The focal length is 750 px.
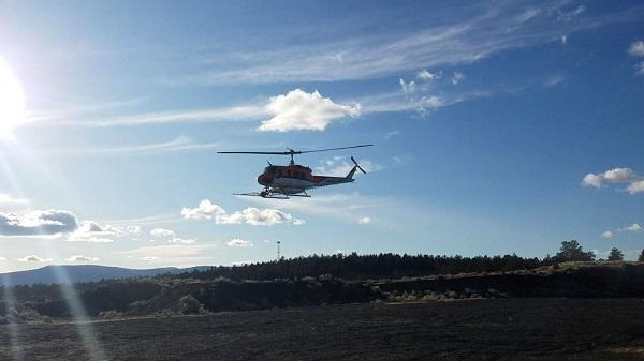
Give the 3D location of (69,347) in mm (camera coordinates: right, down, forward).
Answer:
(-8533, 5652, 25469)

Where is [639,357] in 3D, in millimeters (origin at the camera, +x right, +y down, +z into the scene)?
(8401, 4691, 19984)

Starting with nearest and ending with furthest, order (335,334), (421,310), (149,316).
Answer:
(335,334) → (421,310) → (149,316)

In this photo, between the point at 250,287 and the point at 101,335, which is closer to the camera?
the point at 101,335

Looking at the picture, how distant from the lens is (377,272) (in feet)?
236

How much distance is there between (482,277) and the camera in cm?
5103

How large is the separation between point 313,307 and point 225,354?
19725 mm

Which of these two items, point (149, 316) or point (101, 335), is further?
point (149, 316)

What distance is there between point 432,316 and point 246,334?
872 centimetres

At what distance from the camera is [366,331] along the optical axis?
27.0 meters

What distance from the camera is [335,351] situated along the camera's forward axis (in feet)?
71.5

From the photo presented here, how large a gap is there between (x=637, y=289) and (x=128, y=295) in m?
35.6

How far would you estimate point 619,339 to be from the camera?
24.0 meters

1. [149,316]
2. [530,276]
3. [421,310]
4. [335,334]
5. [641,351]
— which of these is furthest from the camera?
[530,276]

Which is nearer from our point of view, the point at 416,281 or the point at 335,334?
the point at 335,334

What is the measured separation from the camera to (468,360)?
19.6 metres

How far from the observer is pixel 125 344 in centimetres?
2580

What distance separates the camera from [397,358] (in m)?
20.2

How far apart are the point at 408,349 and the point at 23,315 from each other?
3111 cm

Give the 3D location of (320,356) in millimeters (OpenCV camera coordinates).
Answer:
(-45, 4900, 21000)

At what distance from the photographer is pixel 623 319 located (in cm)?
2938

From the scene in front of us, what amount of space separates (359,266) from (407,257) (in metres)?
5.22

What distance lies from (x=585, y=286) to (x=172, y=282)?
98.4 ft
